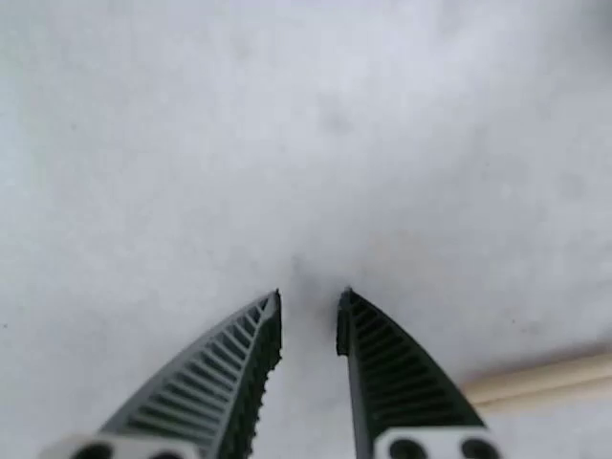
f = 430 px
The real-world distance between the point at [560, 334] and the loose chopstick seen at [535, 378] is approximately 1.6 centimeters.
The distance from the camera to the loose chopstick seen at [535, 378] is 14.2 centimeters.
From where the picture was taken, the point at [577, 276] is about 13.7 centimeters away.
